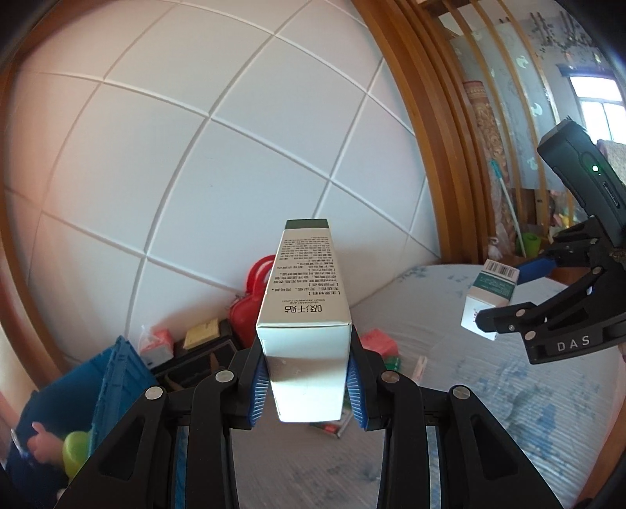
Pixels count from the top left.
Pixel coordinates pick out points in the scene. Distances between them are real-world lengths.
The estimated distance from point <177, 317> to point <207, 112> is 23.3 inches.
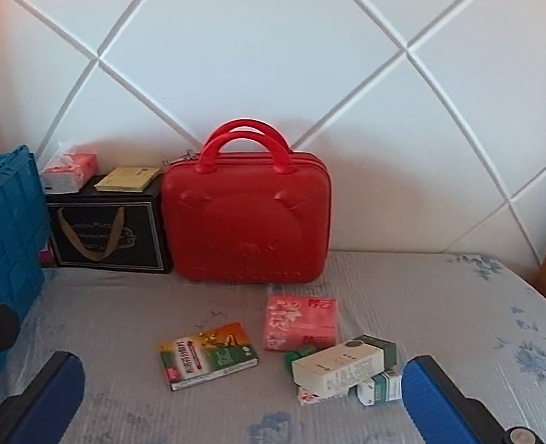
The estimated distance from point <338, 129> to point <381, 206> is 7.7 inches.
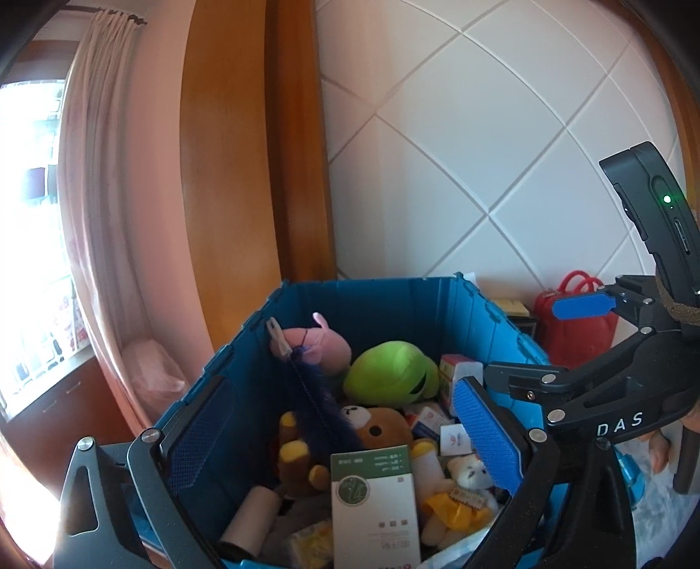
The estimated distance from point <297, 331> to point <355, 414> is 6.7 inches.
